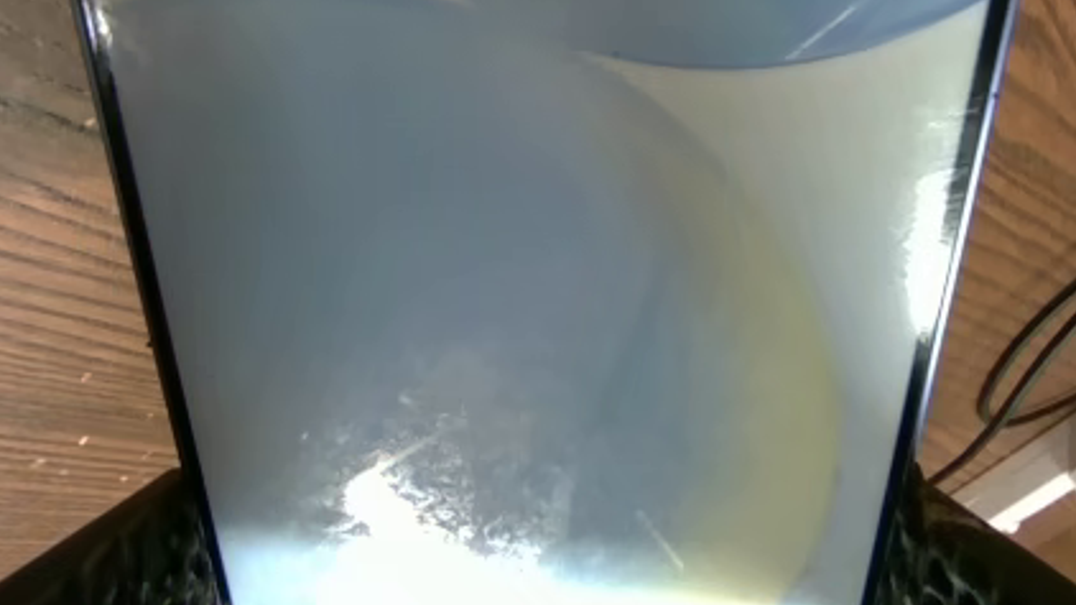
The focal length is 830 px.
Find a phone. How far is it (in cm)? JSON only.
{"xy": [546, 29], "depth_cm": 6.5}
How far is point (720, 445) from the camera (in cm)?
8.1
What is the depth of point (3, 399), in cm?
16.2
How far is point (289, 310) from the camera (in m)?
0.075
